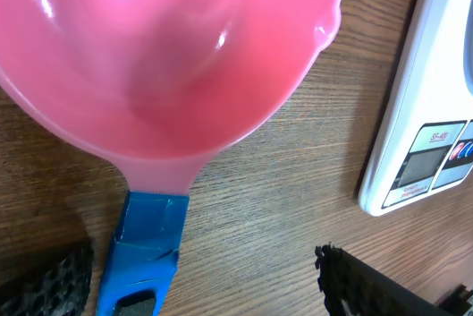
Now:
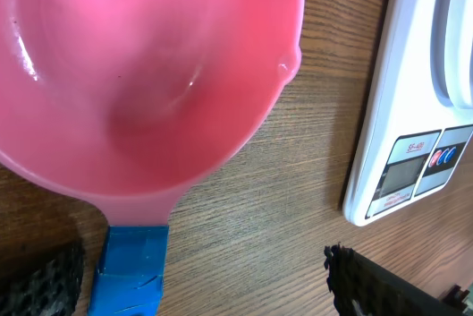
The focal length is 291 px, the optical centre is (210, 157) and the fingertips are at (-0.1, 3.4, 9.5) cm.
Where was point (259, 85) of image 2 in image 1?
[292, 51]
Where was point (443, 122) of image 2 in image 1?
[469, 112]
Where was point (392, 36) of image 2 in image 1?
[426, 16]
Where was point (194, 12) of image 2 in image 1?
out of view
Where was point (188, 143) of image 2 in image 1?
[212, 111]
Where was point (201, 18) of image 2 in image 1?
out of view
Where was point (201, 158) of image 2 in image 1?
[227, 126]
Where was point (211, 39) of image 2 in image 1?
[240, 5]
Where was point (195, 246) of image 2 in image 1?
[209, 225]
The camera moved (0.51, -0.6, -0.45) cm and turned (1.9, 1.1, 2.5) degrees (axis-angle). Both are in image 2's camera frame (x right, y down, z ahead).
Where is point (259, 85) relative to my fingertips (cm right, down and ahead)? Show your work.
In image 1: (292, 51)
Lens distortion: small
Without the rotation = (292, 51) rotated by (-1.9, -1.1, -2.5) degrees = (281, 59)
Disparity in y = 59 − 85 = -26 px
Pixels from centre = 59 − 157 = -98 px
Depth = (focal length × move down − pixels from centre × move ahead) / disparity = (291 × (-0.6) − (-98) × (-0.45)) / (-26) = (-174.6 − 44.1) / (-26) = -218.7 / (-26) = 8.4 cm
Right of the camera = (x − centre x) × depth / focal length = (259 − 210) × 8.4 / 291 = 1.4 cm
Down from the camera = (y − centre y) × depth / focal length = (85 − 157) × 8.4 / 291 = -2.1 cm
Offset = (right, down, depth) − fingertips = (1.4, -2.1, 8.4) − (-0.1, 3.4, 9.5) = (1.5, -5.5, -1.1) cm
Would closing now pinch that exact spot? no
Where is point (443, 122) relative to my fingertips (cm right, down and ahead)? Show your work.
In image 1: (469, 112)
Lens distortion: small
Without the rotation = (469, 112) rotated by (-1.9, -1.1, -2.5) degrees = (456, 112)
Disparity in x = 456 − 443 = 13 px
Pixels from centre = 456 − 210 = 246 px
Depth = (focal length × move right − pixels from centre × move ahead) / disparity = (291 × 0.51 − 246 × (-0.45)) / 13 = (148.41 − (-110.7)) / 13 = 259.11 / 13 = 19.9 cm
Right of the camera ≈ 16.1 cm
Down from the camera ≈ -2.5 cm
Offset = (right, down, depth) − fingertips = (16.1, -2.5, 19.9) − (-0.1, 3.4, 9.5) = (16.2, -5.9, 10.4) cm
Would closing now pinch that exact spot? no
